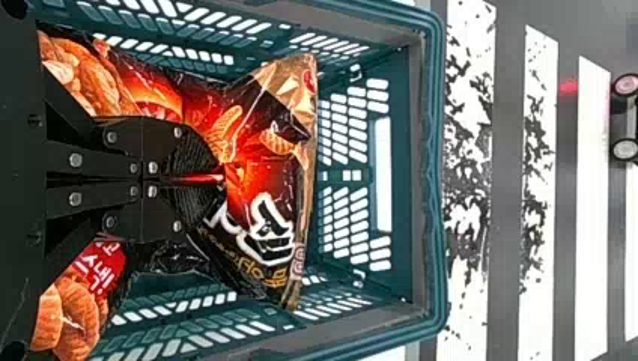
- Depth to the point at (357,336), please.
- Depth: 0.18m.
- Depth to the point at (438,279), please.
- Depth: 0.21m.
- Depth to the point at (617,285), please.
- Depth: 2.68m.
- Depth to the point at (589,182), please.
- Depth: 2.42m.
